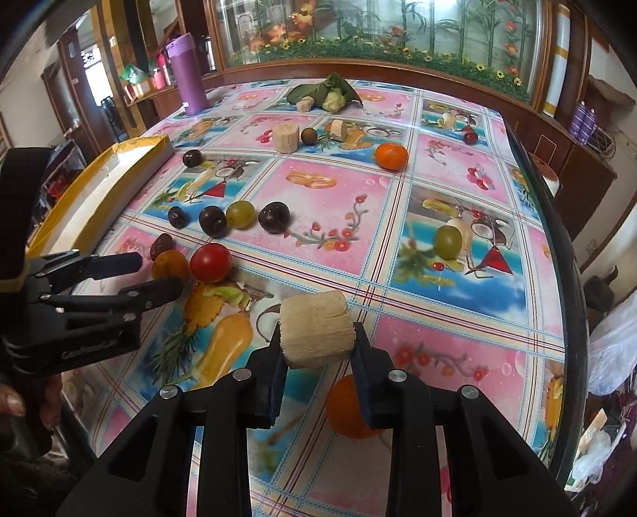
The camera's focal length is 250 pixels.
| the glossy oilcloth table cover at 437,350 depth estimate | 5.4 in. |
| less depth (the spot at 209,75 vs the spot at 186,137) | The spot at 186,137. |
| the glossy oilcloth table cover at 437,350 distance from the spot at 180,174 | 13.7 in. |
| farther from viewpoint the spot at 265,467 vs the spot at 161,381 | The spot at 161,381. |
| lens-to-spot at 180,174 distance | 11.0 in. |
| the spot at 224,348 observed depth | 5.8 in. |
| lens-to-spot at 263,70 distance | 40.5 in. |
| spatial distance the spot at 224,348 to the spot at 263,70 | 57.8 in. |
